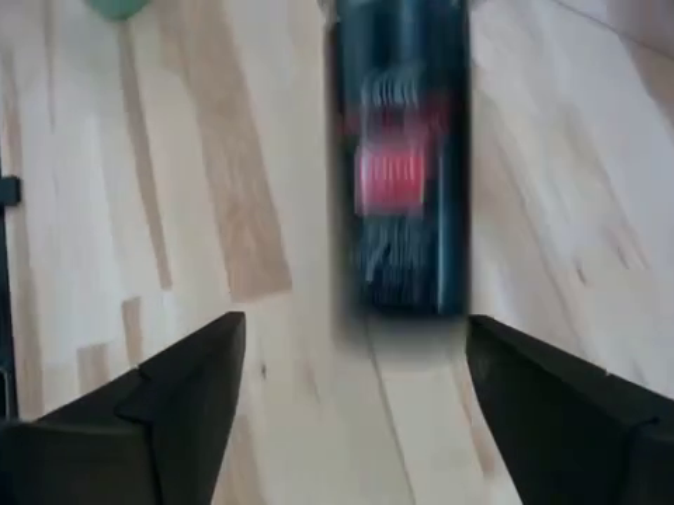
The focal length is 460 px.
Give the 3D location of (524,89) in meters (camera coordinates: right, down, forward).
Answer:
(0.128, -0.113, 0.318)

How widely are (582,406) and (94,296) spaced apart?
360 millimetres

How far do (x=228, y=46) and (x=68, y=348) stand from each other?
0.899ft

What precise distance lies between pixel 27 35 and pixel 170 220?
25.4 cm

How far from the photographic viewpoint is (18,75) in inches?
16.06

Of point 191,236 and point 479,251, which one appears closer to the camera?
point 479,251

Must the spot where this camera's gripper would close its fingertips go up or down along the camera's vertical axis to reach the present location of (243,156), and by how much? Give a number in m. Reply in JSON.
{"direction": "up", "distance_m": 0.093}

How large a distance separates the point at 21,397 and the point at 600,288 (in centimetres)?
42.0

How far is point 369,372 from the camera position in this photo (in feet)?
0.98

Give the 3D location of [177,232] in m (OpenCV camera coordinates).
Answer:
(-0.123, -0.016, 0.346)

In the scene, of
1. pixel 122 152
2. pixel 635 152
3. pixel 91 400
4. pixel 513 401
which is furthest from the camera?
pixel 122 152

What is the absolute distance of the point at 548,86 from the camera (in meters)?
0.32

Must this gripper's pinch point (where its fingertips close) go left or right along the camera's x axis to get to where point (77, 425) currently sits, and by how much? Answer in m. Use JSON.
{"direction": "left", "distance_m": 0.037}

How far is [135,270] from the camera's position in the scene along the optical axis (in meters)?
0.35

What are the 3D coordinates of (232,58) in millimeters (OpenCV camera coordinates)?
(-86, -159, 368)

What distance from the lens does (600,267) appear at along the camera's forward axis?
0.29 metres

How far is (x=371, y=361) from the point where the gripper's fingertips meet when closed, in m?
0.20

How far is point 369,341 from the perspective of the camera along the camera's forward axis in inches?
11.97

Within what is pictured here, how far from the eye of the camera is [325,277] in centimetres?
31.8

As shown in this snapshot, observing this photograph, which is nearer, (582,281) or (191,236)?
(582,281)

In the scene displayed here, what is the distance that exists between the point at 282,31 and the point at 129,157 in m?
0.16

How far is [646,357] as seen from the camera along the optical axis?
273 mm

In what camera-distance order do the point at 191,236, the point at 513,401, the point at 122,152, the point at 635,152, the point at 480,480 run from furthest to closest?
1. the point at 122,152
2. the point at 191,236
3. the point at 635,152
4. the point at 480,480
5. the point at 513,401

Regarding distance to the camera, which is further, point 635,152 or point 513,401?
point 635,152

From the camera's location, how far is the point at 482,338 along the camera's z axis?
9.9cm

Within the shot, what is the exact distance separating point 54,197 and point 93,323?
11.8 centimetres

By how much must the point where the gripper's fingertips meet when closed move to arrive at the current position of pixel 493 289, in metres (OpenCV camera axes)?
(0.094, 0.005, 0.187)
